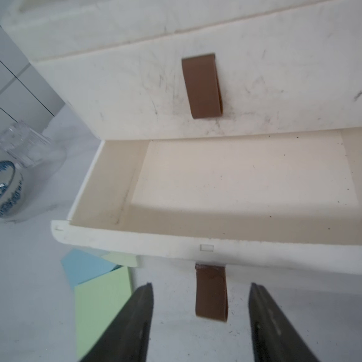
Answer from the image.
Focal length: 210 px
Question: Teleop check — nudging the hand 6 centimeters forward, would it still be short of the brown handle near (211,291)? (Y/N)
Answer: N

